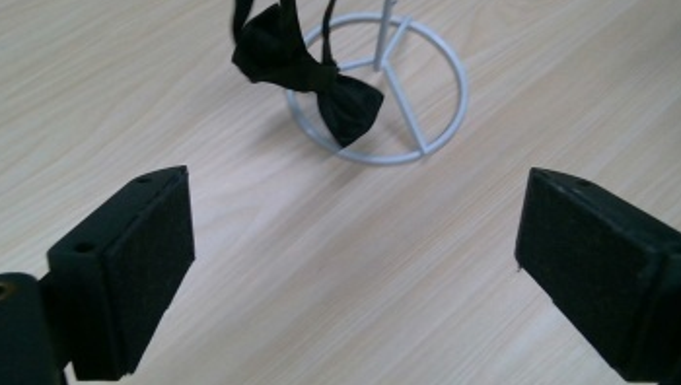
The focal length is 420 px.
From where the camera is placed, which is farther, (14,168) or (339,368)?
(14,168)

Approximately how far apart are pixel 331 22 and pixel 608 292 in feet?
1.020

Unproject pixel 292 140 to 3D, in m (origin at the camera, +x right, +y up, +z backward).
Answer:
(-0.034, 0.037, -0.302)

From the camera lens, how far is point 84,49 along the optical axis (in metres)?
0.321

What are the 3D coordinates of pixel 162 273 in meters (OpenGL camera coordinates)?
(-0.037, -0.017, -0.085)

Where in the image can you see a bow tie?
[304, 69]

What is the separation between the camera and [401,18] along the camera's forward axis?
13.63 inches

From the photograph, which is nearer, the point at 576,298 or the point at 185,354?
the point at 576,298

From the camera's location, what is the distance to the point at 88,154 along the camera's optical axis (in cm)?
28.7

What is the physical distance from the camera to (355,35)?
1.120 ft

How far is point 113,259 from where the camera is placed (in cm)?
6.7

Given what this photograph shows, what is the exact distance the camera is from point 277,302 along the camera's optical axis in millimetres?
259

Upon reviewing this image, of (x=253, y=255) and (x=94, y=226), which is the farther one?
(x=253, y=255)

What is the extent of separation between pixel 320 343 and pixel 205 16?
0.269 metres

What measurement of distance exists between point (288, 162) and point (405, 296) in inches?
4.69

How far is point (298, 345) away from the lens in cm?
25.0

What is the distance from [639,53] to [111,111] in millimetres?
421

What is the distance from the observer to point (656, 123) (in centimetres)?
32.8
